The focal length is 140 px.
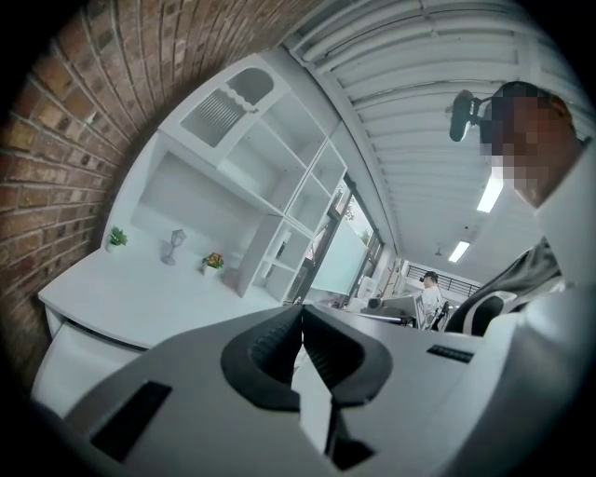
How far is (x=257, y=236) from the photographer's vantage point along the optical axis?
33.93 inches

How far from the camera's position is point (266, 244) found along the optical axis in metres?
0.761

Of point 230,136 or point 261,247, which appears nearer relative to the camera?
point 230,136

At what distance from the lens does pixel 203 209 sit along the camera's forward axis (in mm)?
731

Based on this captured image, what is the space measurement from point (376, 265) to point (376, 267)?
8.5cm

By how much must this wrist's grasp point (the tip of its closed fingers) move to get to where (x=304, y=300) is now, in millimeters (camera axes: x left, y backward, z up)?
(-68, -2096, -988)

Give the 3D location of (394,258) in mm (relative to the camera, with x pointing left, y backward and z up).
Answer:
(-3059, -4066, -686)

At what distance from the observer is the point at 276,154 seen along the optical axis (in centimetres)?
77.3

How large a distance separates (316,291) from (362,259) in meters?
1.530

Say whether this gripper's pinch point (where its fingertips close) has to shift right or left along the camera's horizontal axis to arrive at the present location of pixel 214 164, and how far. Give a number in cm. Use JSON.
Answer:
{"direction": "left", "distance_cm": 35.3}

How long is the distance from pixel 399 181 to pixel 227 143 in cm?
254.5

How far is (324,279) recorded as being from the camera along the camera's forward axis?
2230 millimetres

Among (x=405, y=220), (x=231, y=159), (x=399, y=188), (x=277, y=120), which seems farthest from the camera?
(x=405, y=220)

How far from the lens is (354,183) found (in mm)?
2228

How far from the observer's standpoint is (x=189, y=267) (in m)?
0.664

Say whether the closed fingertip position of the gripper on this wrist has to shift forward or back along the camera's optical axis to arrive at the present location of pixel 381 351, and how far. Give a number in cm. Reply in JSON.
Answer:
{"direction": "back", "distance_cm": 6.2}

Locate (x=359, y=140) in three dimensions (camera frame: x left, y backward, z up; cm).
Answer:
(-76.1, -151.2, 124.7)

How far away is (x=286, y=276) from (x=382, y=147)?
82.70 inches

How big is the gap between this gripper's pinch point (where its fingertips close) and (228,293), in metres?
0.716

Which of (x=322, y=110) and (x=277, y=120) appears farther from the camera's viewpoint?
(x=322, y=110)

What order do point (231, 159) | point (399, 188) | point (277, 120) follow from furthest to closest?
point (399, 188), point (277, 120), point (231, 159)

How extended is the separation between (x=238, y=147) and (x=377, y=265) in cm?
434.9

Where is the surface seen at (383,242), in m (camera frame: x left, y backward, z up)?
(-2.540, -3.956, -0.159)

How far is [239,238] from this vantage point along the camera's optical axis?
3.039 feet

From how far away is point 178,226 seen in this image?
2.146ft

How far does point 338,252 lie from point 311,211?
58.54 inches
